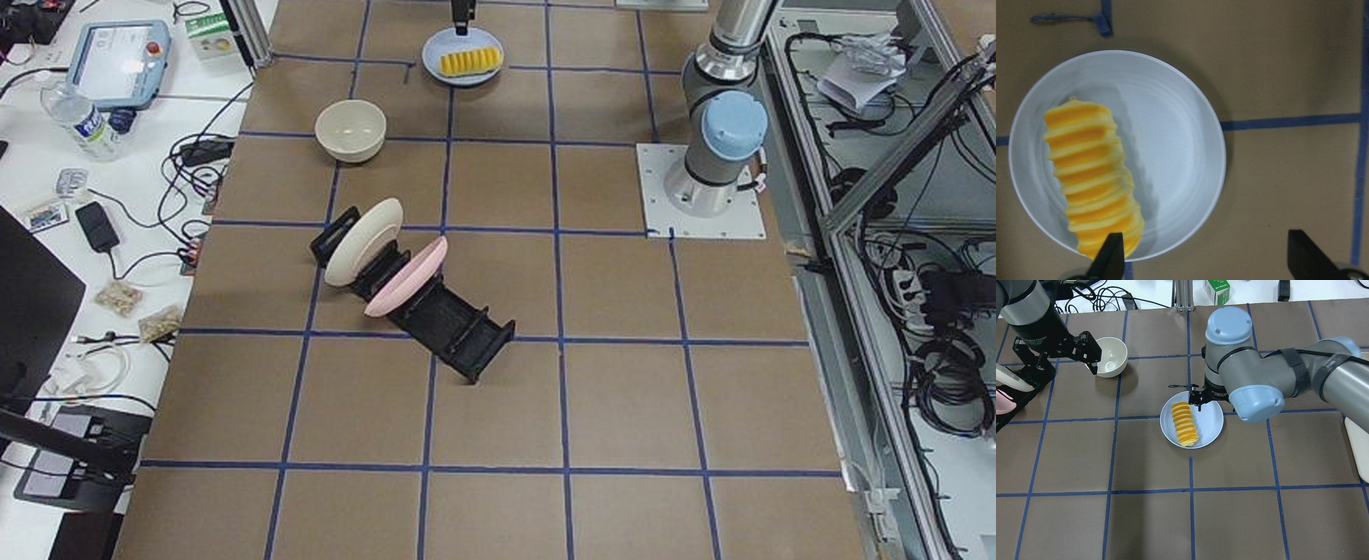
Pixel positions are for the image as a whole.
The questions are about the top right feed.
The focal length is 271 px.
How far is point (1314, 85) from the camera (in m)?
0.26
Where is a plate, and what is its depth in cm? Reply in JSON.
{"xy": [1171, 146], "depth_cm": 27.2}
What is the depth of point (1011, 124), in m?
0.27
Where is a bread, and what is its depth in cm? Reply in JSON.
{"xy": [1091, 178], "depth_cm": 22.9}
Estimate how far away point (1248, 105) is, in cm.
26.5
